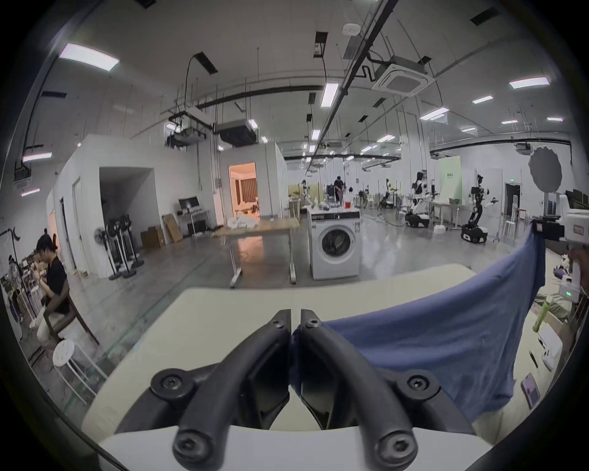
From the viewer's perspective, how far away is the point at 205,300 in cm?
85.2

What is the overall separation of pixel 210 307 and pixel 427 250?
3359 millimetres

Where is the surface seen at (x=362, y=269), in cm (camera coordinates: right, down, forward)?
(92.9, 46.4, 225.7)

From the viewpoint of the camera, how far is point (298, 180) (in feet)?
25.28

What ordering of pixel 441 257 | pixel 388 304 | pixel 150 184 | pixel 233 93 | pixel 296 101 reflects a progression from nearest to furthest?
pixel 388 304, pixel 441 257, pixel 150 184, pixel 233 93, pixel 296 101

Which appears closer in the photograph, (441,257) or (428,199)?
(441,257)

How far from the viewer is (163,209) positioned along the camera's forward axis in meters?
4.20

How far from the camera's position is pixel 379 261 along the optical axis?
2.44 metres

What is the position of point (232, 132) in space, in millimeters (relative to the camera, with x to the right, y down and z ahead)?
(-1993, -3330, 4730)

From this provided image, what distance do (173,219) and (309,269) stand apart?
4.57m

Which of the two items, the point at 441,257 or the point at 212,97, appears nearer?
the point at 441,257

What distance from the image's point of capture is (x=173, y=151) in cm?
440.6

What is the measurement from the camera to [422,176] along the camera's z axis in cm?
379.7

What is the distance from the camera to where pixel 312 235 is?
6.426 ft

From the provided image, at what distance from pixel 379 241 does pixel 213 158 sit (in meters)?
6.15

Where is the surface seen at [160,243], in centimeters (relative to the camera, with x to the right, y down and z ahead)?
(-382.5, 21.5, 400.7)

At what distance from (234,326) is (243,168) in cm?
711.0

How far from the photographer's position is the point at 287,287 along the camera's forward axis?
2.00 m

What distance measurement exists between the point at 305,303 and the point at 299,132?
30.071ft

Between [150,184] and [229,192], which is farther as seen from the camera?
[229,192]

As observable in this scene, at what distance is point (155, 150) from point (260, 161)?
3.81 metres

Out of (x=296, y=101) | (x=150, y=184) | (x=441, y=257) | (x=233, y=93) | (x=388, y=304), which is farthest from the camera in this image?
(x=296, y=101)

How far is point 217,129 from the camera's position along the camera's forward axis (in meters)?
4.53
